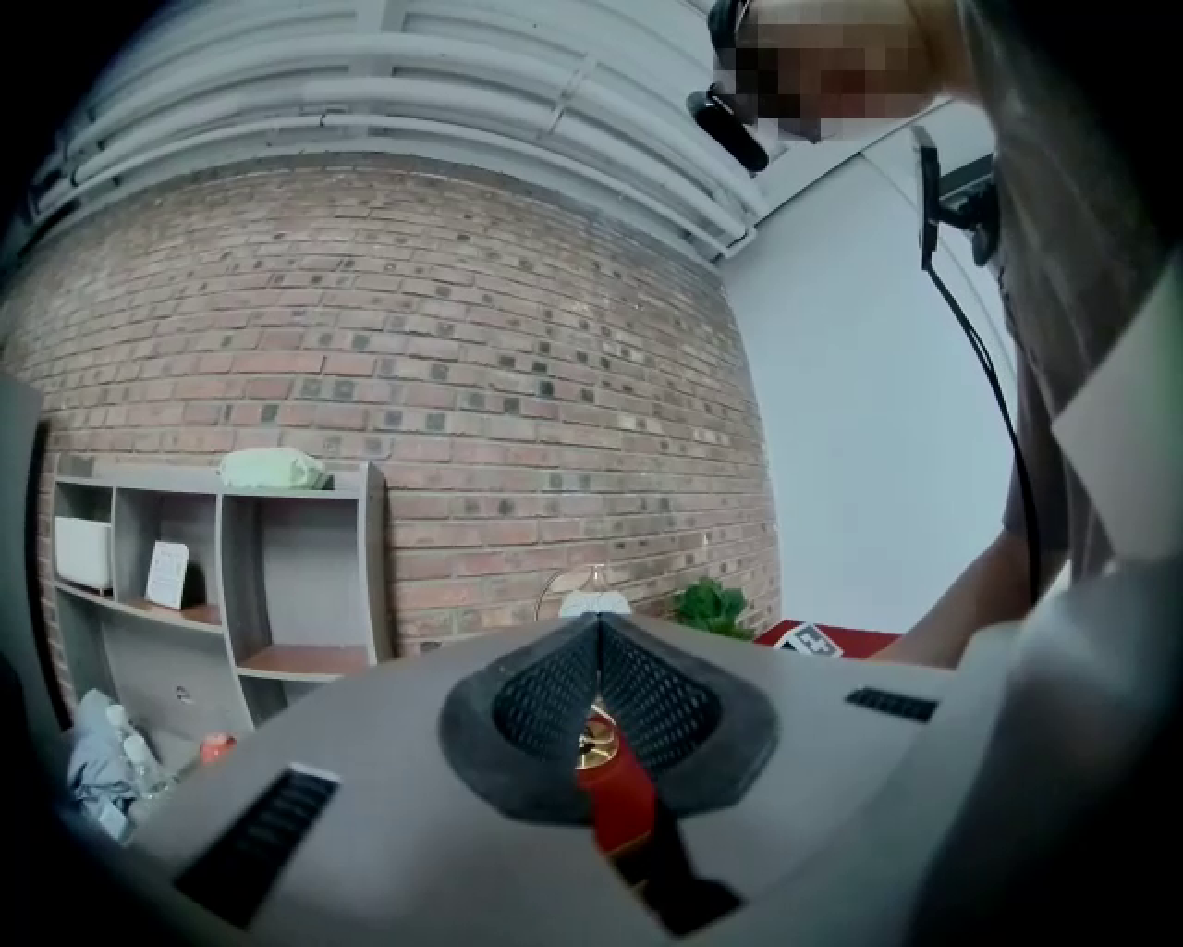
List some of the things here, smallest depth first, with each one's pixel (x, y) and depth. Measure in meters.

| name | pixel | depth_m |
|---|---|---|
| white sign card | [806, 639] | 0.274 |
| green plant | [705, 605] | 0.653 |

